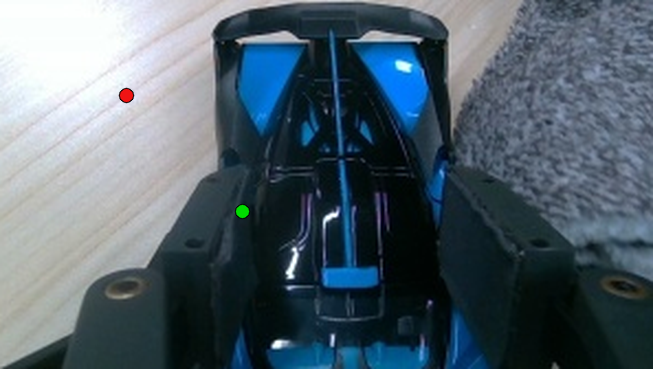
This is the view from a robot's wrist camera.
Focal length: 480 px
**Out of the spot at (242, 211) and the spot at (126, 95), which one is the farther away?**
the spot at (126, 95)

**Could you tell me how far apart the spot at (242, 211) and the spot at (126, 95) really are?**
10.2 cm

